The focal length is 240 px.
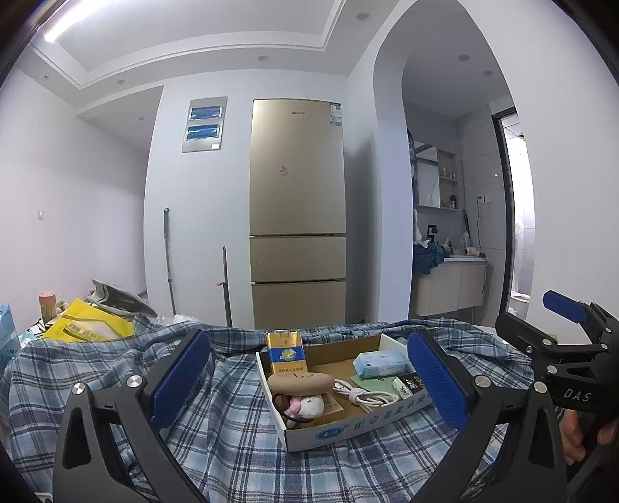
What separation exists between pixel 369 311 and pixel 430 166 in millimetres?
1447

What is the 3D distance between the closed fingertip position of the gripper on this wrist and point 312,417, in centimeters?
14.9

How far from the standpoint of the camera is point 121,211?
2506mm

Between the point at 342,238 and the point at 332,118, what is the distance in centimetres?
73.0

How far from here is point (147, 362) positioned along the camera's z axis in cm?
31.2

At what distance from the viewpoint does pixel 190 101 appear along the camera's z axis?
59.22 inches

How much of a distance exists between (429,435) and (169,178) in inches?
80.35

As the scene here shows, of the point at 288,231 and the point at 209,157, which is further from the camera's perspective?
the point at 209,157

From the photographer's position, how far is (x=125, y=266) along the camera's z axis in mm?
2621

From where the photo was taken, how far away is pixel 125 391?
56mm

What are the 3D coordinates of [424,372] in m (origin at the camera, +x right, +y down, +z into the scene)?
(0.053, 0.052, 0.092)

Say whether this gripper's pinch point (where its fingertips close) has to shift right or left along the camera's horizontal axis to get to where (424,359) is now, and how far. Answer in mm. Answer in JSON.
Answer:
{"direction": "right", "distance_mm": 54}

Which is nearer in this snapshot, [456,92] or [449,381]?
[449,381]

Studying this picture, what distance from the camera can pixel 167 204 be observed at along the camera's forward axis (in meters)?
1.584

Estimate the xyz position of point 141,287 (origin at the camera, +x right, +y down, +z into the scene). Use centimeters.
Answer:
(-255.3, 40.2, 294.6)

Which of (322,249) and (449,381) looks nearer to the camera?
(449,381)

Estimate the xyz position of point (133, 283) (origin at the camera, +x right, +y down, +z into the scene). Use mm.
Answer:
(-2565, 329, 2762)

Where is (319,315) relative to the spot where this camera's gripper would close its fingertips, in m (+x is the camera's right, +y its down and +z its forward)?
(0.057, 0.273, 1.206)

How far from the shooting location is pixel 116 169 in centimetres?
228.6

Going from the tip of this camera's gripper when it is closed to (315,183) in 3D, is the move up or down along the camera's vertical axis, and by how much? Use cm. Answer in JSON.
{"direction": "up", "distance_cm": 46.1}

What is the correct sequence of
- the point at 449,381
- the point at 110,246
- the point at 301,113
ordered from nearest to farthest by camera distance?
1. the point at 449,381
2. the point at 301,113
3. the point at 110,246

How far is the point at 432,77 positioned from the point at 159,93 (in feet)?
8.311

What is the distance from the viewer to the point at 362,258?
1.728 metres

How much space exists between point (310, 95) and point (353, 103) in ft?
1.245

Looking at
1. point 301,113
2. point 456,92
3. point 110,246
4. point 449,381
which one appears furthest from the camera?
point 110,246

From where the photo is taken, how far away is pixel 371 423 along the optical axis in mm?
217

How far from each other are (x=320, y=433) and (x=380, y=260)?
4.450ft
